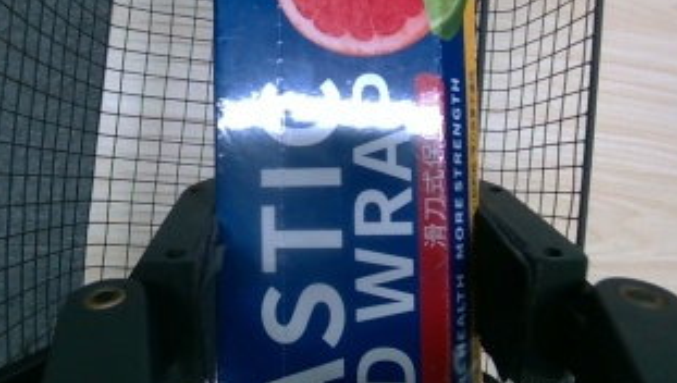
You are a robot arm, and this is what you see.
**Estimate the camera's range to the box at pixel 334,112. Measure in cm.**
8.4 cm

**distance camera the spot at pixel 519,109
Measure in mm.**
360 mm

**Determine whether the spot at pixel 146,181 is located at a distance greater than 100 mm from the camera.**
yes

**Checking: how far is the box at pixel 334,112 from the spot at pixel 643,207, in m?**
0.377 m

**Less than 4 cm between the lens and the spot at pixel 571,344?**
no

